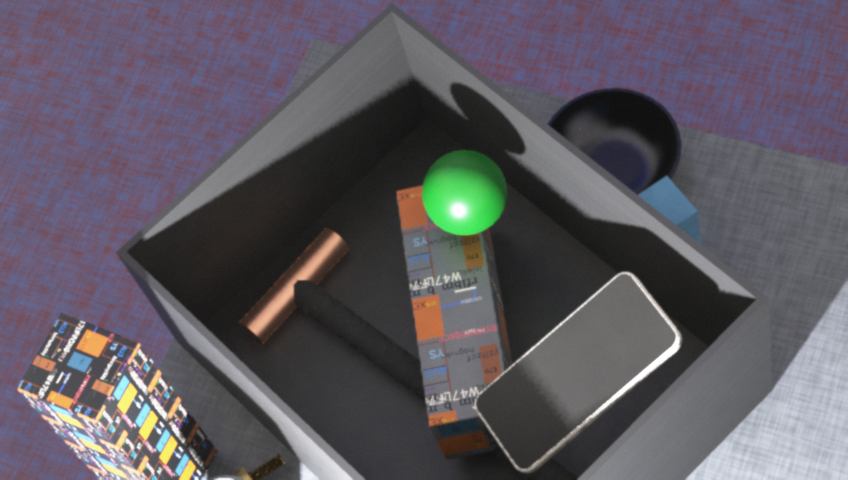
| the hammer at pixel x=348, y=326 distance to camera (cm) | 159 |
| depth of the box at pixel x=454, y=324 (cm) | 150 |
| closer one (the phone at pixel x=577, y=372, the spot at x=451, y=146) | phone at pixel x=577, y=372 |
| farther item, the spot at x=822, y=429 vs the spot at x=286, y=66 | spot at x=286, y=66 |
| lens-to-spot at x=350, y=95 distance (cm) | 158 |
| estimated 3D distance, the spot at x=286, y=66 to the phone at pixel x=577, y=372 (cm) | 126 |
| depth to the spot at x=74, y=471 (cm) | 237 |
